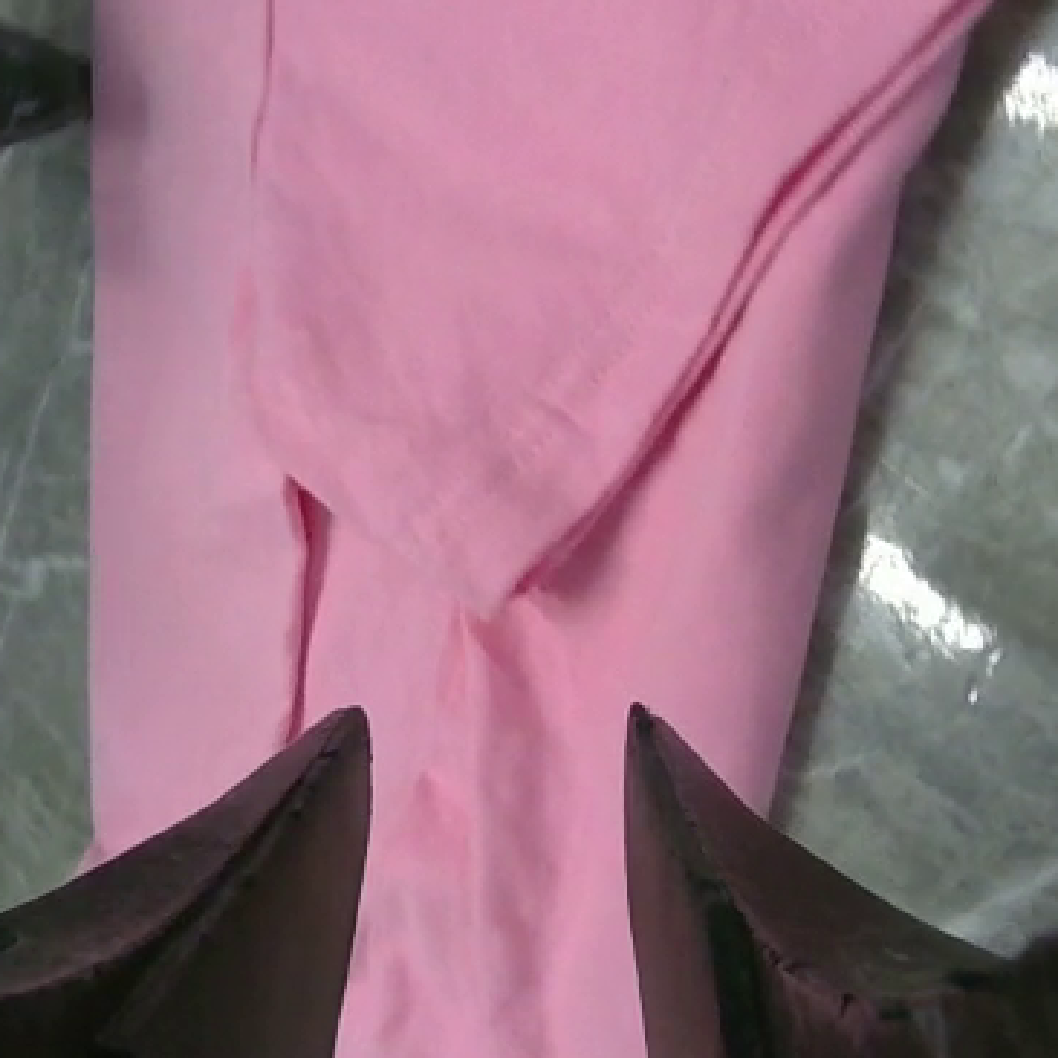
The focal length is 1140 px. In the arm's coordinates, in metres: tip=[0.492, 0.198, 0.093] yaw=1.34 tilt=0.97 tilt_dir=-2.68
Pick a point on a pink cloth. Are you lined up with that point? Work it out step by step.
Pink cloth: pixel (495, 212)
Where the gripper would land if lowered straight down: (766, 649)
Gap right in the image ~ -0.058 m
Gap up in the image ~ 0.077 m
Image right, in the arm's axes = (cos(yaw), sin(yaw)) = (cos(1.34), sin(1.34)) = (0.229, 0.973)
Image up, in the arm's axes = (-sin(yaw), cos(yaw)) = (-0.973, 0.229)
Move = gap right * image right + gap up * image up = -0.058 * (0.229, 0.973) + 0.077 * (-0.973, 0.229) = (-0.088, -0.039) m
New position = tip + move = (0.492, 0.198) + (-0.088, -0.039) = (0.404, 0.159) m
Length of the move = sqrt((-0.088)**2 + (-0.039)**2) = 0.096 m
Lined up (within 0.02 m)? 0.096 >= 0.02, so no
